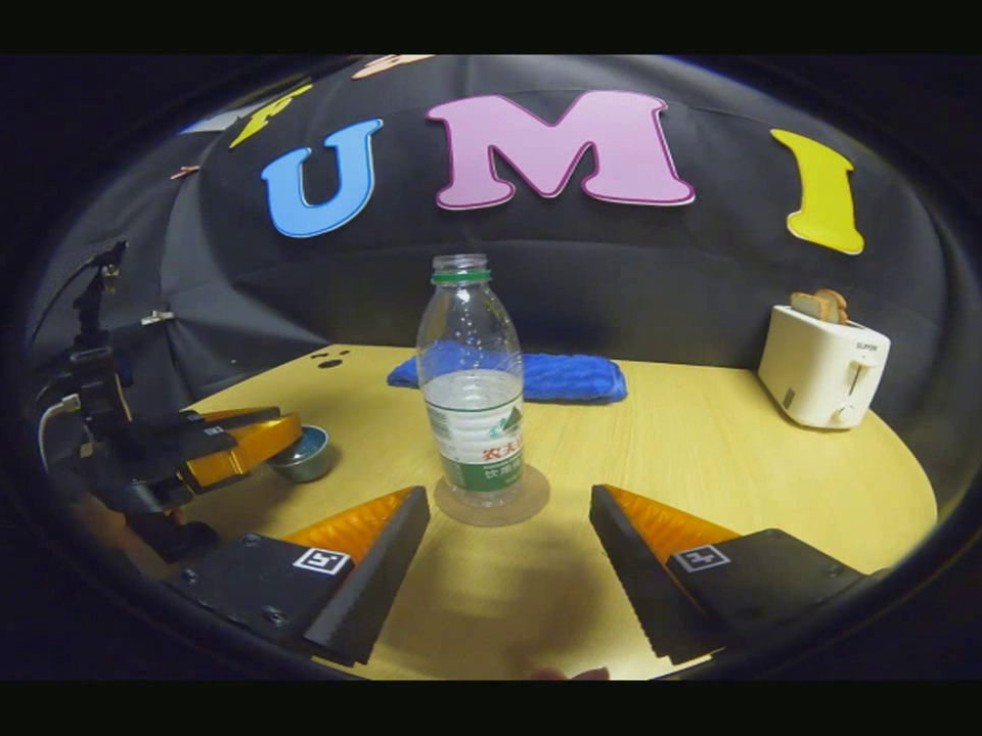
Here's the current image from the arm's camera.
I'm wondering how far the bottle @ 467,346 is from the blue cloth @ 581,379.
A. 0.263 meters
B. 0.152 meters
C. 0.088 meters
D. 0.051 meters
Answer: A.
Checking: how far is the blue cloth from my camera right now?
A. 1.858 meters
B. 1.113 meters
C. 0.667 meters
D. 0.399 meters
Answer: D.
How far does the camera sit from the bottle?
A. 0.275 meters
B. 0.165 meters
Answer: B.
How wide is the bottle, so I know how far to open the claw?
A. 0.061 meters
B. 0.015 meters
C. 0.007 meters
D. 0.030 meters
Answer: A.
